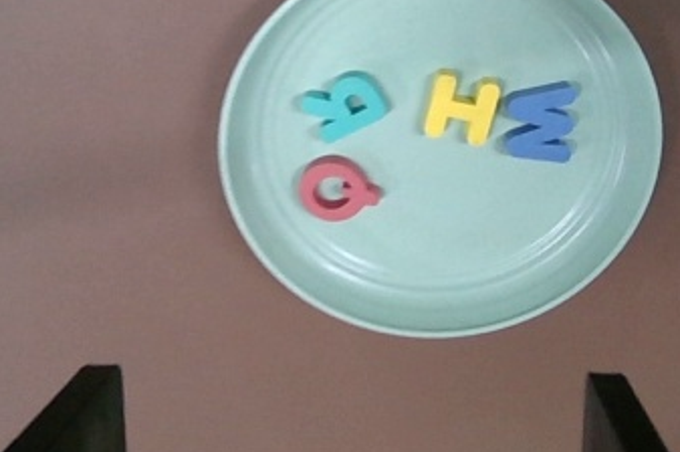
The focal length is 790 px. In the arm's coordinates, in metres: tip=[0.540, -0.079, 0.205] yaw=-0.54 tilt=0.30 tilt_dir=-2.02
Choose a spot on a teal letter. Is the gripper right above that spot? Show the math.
Teal letter: at (344, 103)
Spot straight below the gripper: (368, 81)
Gap right in the picture ≈ -0.011 m
Gap up in the picture ≈ -0.011 m
Picture right, in the arm's axes = (cos(yaw), sin(yaw)) = (cos(-0.54), sin(-0.54)) = (0.858, -0.514)
Picture up, in the arm's axes = (-sin(yaw), cos(yaw)) = (0.514, 0.858)
Move = gap right × picture right + gap up × picture up = -0.011 × (0.858, -0.514) + (-0.011) × (0.514, 0.858) = (-0.015, -0.004) m
Target = tip + move = (0.540, -0.079) + (-0.015, -0.004) = (0.525, -0.083) m
Length of the move = √((-0.015)² + (-0.004)²) = 0.016 m
Lined up (within 0.02 m)? 0.016 < 0.02, so yes
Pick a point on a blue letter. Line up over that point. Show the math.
Blue letter: at (541, 122)
Spot straight below the gripper: (368, 81)
Gap right in the picture ≈ 0.080 m
Gap up in the picture ≈ -0.023 m
Picture right, in the arm's axes = (cos(yaw), sin(yaw)) = (cos(-0.54), sin(-0.54)) = (0.858, -0.514)
Picture up, in the arm's axes = (-sin(yaw), cos(yaw)) = (0.514, 0.858)
Move = gap right × picture right + gap up × picture up = 0.080 × (0.858, -0.514) + (-0.023) × (0.514, 0.858) = (0.057, -0.061) m
Target = tip + move = (0.540, -0.079) + (0.057, -0.061) = (0.597, -0.140) m
Length of the move = √(0.057² + (-0.061)²) = 0.083 m
Already lined up (within 0.02 m)? 0.083 ≥ 0.02, so no
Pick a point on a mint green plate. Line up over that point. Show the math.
Mint green plate: at (442, 263)
Spot straight below the gripper: (368, 81)
Gap right in the picture ≈ 0.035 m
Gap up in the picture ≈ -0.103 m
Picture right, in the arm's axes = (cos(yaw), sin(yaw)) = (cos(-0.54), sin(-0.54)) = (0.858, -0.514)
Picture up, in the arm's axes = (-sin(yaw), cos(yaw)) = (0.514, 0.858)
Move = gap right × picture right + gap up × picture up = 0.035 × (0.858, -0.514) + (-0.103) × (0.514, 0.858) = (-0.023, -0.106) m
Target = tip + move = (0.540, -0.079) + (-0.023, -0.106) = (0.517, -0.185) m
Length of the move = √((-0.023)² + (-0.106)²) = 0.108 m
Already lined up (within 0.02 m)? 0.108 ≥ 0.02, so no
